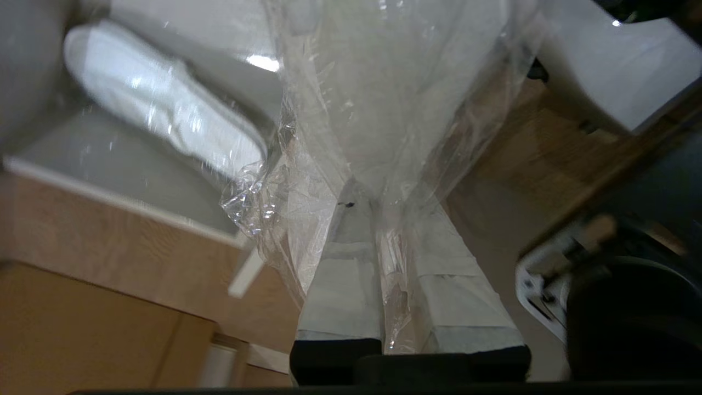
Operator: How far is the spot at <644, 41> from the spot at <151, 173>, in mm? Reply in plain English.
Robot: The vector from the spot at <644, 41> to the spot at <151, 173> has a length of 777 mm.
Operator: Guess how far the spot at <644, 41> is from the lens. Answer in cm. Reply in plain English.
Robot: From where the picture was taken, the spot at <644, 41> is about 57.4 cm away.
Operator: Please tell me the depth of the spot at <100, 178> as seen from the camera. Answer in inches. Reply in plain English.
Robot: The z-distance from the camera to the spot at <100, 178> is 16.9 in.
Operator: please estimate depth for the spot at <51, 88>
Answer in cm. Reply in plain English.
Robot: The spot at <51, 88> is at a depth of 44.2 cm.
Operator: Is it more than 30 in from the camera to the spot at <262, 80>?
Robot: no
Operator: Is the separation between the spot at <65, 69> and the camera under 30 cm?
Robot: no
